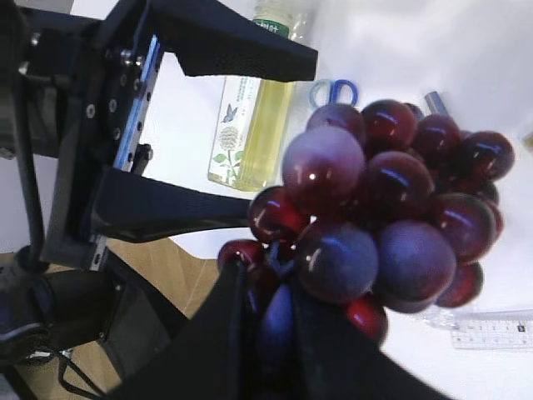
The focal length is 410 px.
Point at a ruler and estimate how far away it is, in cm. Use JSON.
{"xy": [484, 331], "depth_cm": 34.9}
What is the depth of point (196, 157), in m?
0.532
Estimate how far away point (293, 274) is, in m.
0.103
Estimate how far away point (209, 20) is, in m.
0.194
